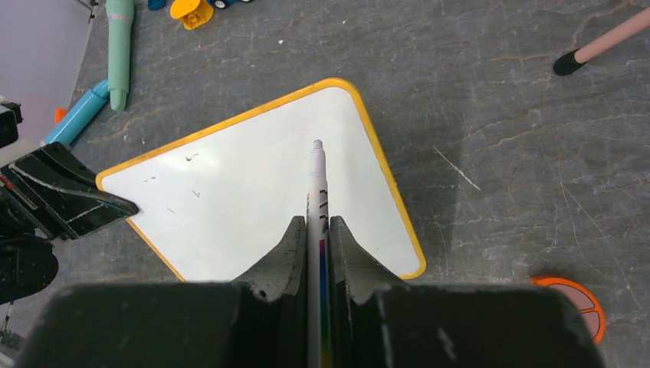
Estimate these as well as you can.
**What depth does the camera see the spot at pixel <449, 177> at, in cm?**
Around 36.8 centimetres.

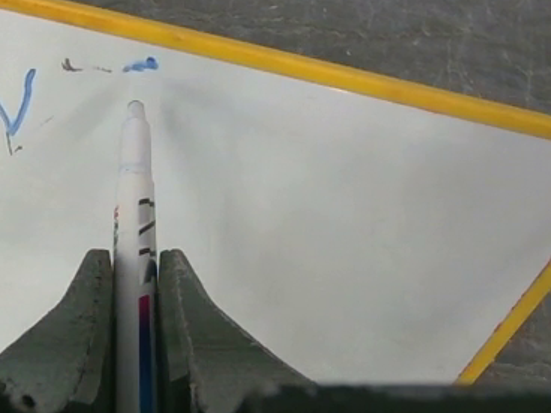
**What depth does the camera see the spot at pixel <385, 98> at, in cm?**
Around 19.2 centimetres.

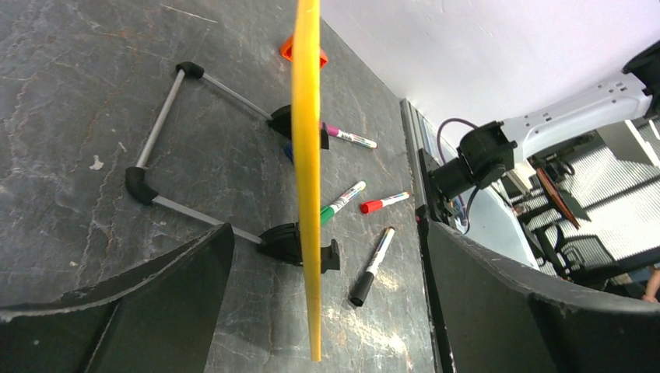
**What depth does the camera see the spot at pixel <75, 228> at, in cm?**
Around 17.7 centimetres.

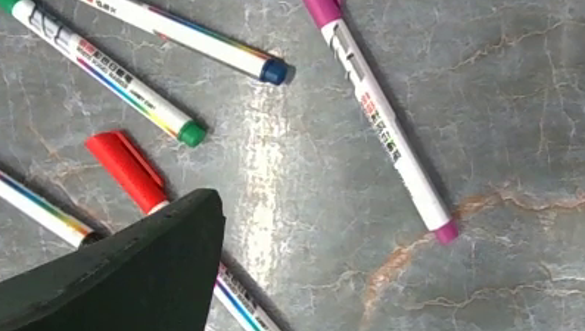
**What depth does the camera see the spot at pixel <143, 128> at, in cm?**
Around 29.7 centimetres.

